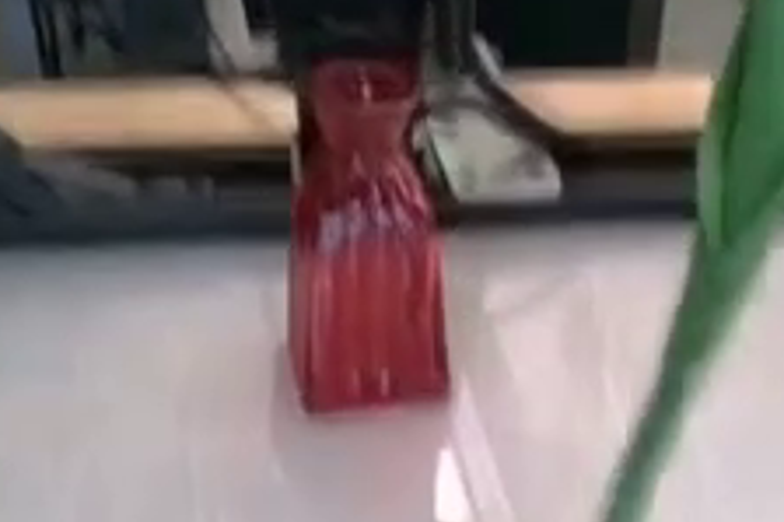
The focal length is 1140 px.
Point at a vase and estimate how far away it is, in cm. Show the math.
Position in the image: (369, 362)
Opposite edges: (349, 63), (372, 405)
Apparent size = √((372 − 349)² + (405 − 63)²) = 343 px
True size ≈ 11.5 cm
Depth = focal length × true size / apparent size = 1140 × 11.5 / 343 = 38.2 cm
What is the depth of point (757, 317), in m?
0.475
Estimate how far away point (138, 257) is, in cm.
49.0
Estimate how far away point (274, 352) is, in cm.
43.6
